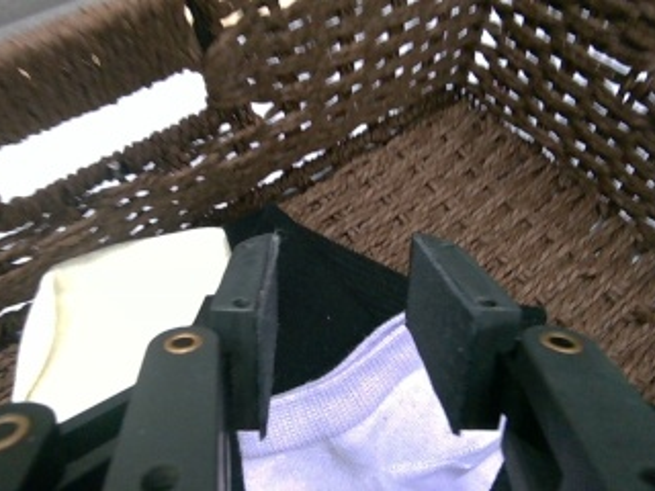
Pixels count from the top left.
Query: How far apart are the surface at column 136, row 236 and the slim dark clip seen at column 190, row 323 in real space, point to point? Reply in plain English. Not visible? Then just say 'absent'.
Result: absent
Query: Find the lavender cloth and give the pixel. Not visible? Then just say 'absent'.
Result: column 365, row 430
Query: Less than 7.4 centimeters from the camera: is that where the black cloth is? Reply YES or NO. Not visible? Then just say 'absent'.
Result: NO
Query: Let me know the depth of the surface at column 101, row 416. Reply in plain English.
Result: In camera coordinates, the surface at column 101, row 416 has a depth of 6.2 centimeters.
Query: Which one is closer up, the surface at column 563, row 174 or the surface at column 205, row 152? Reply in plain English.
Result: From the camera's viewpoint, the closer of the surface at column 563, row 174 and the surface at column 205, row 152 is the surface at column 205, row 152.
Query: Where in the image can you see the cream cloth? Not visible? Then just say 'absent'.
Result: column 117, row 307
